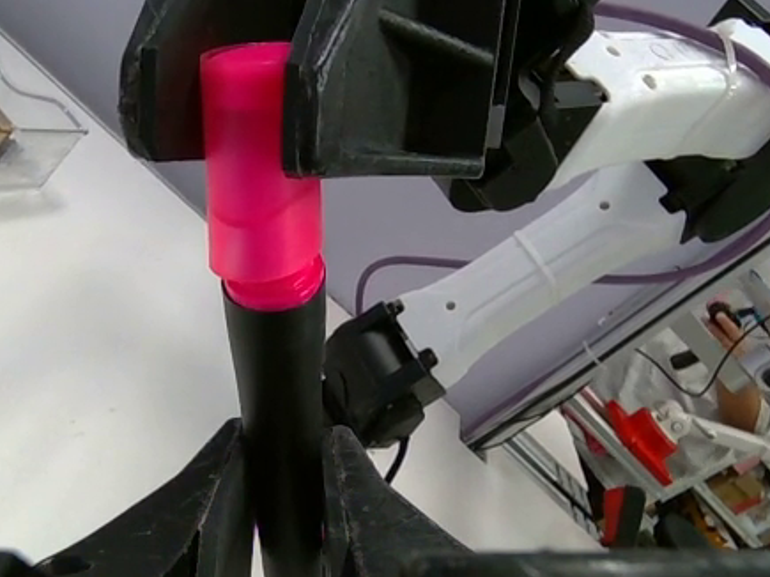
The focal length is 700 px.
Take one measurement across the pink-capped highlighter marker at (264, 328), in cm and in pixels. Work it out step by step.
Actual size ~ 1.6 cm
Edges: (229, 330), (324, 326)
Apparent size = sqrt((324 - 229)**2 + (330 - 326)**2) = 95 px
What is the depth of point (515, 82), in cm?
26.2
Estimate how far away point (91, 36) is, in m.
0.713
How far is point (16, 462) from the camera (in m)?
0.381
